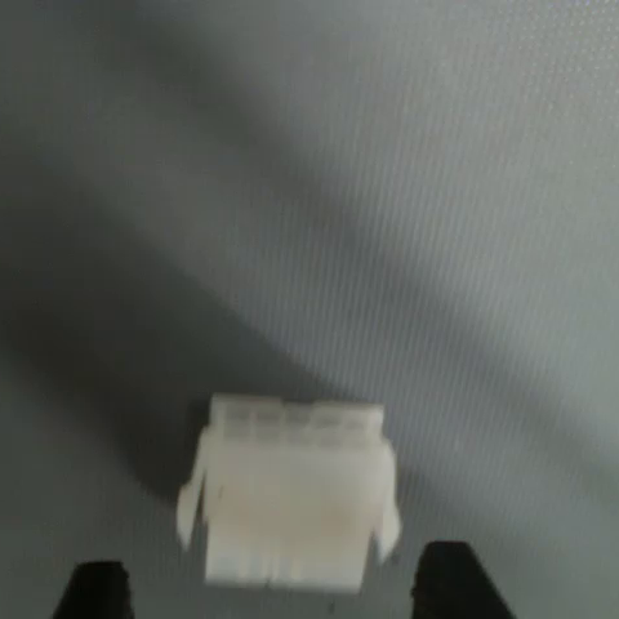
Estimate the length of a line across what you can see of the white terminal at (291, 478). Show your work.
True size ~ 2.7 cm
Edge pixels: (285, 587), (296, 403)
Size in pixels = sqrt((296 - 285)**2 + (587 - 403)**2) = 184 px
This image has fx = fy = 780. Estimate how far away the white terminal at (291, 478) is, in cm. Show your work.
Distance = focal length * true size / size in pixels = 780 * 2.7 / 184 = 11.4 cm
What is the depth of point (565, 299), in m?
0.104
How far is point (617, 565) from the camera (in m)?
0.127
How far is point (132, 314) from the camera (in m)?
0.105
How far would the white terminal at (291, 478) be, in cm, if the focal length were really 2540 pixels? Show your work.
Distance = focal length * true size / size in pixels = 2540 * 2.7 / 184 = 37.3 cm
